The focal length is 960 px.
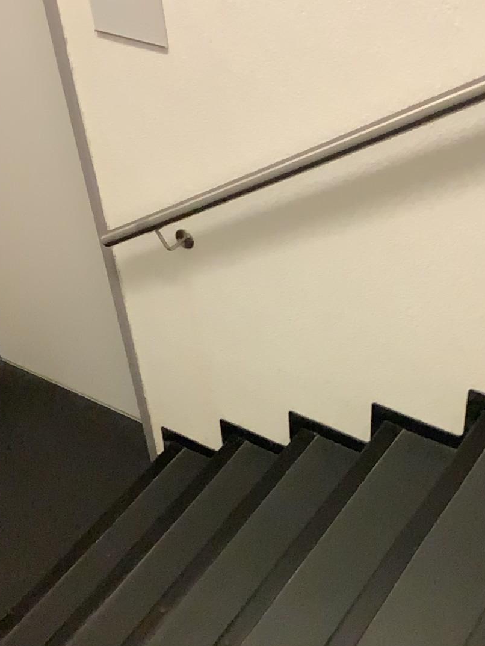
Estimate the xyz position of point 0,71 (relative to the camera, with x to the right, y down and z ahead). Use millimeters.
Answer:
(-688, -714, 2851)

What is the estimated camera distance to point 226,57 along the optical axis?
216 cm

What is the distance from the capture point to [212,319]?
2740mm

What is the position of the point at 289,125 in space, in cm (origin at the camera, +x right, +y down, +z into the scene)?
(11, -44, 217)

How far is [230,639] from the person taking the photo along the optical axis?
210 cm

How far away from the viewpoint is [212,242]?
2.55 metres

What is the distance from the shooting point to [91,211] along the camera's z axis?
2764 millimetres

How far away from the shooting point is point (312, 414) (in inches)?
106

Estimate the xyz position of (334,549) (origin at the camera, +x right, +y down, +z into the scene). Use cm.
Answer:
(22, 54, 225)

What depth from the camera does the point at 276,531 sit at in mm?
2469

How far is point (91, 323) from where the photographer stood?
3331 millimetres

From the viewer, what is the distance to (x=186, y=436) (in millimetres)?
3190

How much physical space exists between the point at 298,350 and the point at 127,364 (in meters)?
0.78
